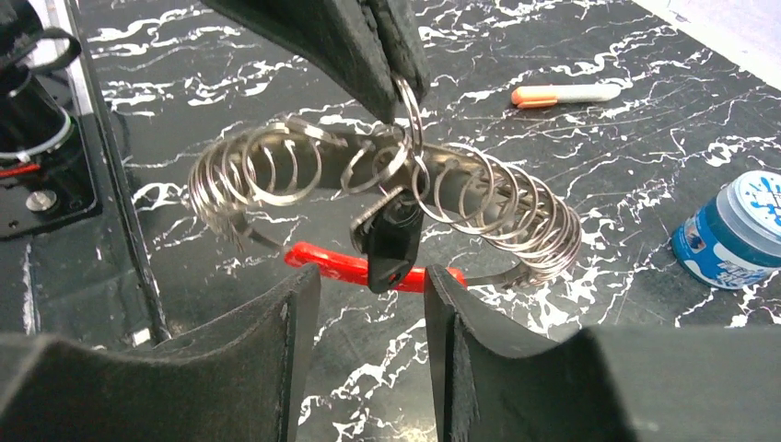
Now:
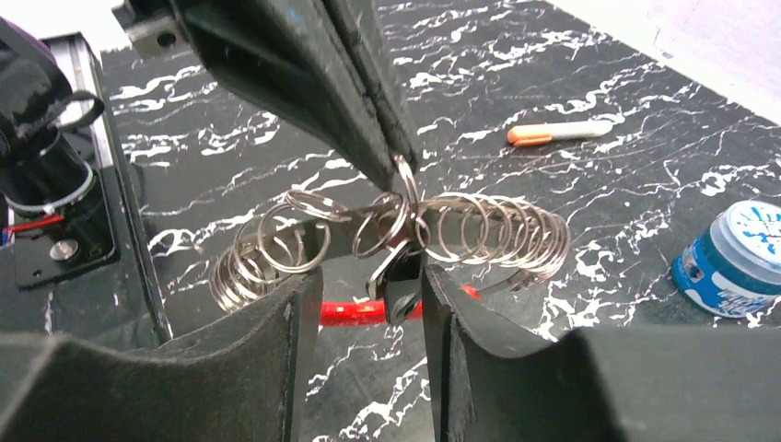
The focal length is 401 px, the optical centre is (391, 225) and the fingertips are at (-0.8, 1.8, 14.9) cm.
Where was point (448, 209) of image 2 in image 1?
[451, 164]
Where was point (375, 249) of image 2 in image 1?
[368, 188]
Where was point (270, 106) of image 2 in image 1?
[261, 28]
